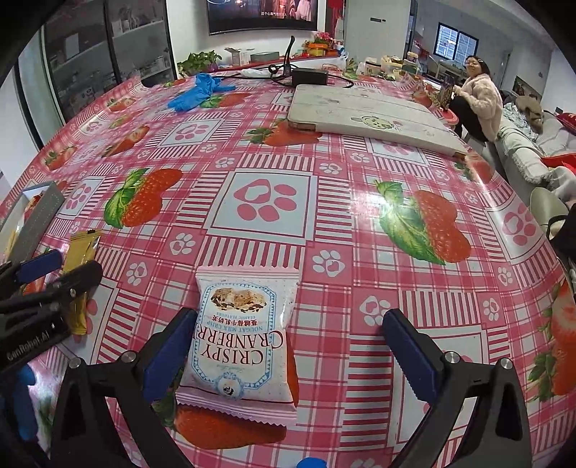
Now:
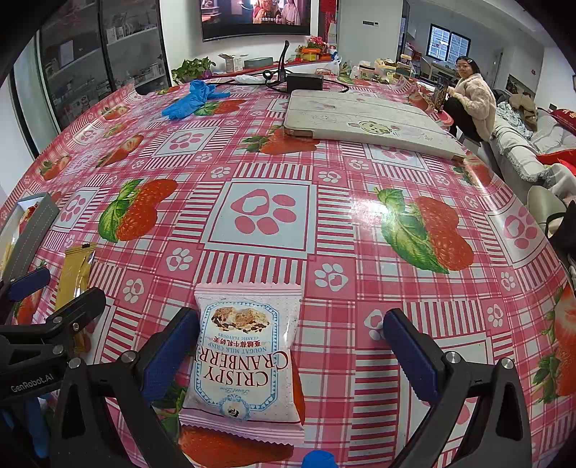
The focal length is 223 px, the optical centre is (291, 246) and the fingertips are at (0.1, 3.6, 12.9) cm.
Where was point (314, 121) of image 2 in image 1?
[318, 115]
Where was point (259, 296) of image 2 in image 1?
[258, 278]
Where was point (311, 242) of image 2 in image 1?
[310, 230]
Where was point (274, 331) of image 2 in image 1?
[270, 311]
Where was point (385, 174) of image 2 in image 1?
[385, 167]
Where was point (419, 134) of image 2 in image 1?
[421, 130]
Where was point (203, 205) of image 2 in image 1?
[207, 193]
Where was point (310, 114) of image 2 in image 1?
[314, 108]
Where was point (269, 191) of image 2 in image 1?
[271, 181]
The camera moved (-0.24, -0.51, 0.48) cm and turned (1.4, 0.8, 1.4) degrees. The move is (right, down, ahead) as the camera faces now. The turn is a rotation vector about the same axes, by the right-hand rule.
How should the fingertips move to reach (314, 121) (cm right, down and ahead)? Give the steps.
Match in image 1: (318, 115)
Lens distortion: too large to triangulate
Estimated depth ≈ 23.1 cm
Right of the camera ≈ 2.8 cm
Down from the camera ≈ -14.6 cm
From the fingertips = (right, down, depth) - fingertips = (2.8, -14.6, 23.1) - (0.1, 3.6, 12.9) = (2.7, -18.2, 10.2) cm
If I closed now, would that point be between the fingertips? no
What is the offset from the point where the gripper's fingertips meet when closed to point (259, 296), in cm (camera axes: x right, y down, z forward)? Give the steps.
Match in image 1: (258, 278)
Lens distortion: small
Corrected for the turn = (258, 278) rotated by (-1.4, -0.8, -1.4) degrees = (256, 284)
Parallax in y = 284 - 296 = -12 px
Pixels from centre = 284 - 246 = 38 px
Depth = (focal length × move down - pixels from centre × move ahead) / parallax = (223 × (-0.51) - 38 × 0.48) / (-12) = (-113.73 - 18.24) / (-12) = -131.97 / (-12) = 11.0 cm
Right of the camera = (x - centre x) × depth / focal length = (259 - 291) × 11.0 / 223 = -1.6 cm
Down from the camera = (y - centre y) × depth / focal length = (296 - 246) × 11.0 / 223 = 2.5 cm
From the fingertips = (right, down, depth) - fingertips = (-1.6, 2.5, 11.0) - (0.1, 3.6, 12.9) = (-1.7, -1.1, -1.9) cm
If I closed now, would that point be between the fingertips? maybe
